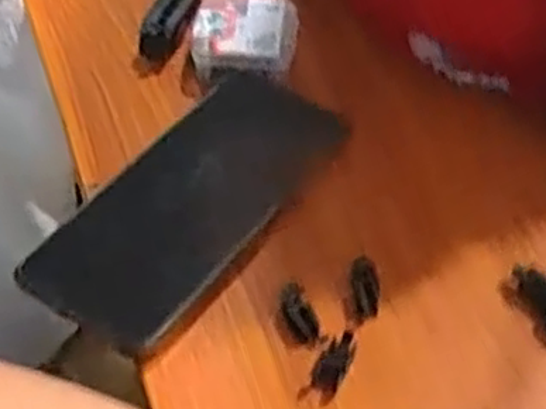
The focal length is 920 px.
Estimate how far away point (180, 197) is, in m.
0.424
